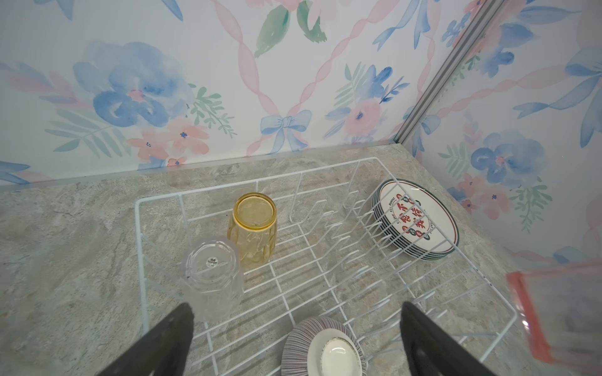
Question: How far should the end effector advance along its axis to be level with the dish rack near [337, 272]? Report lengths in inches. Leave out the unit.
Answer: 9.2

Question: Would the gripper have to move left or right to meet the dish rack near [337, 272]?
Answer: right

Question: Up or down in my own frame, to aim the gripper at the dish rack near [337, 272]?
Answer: down

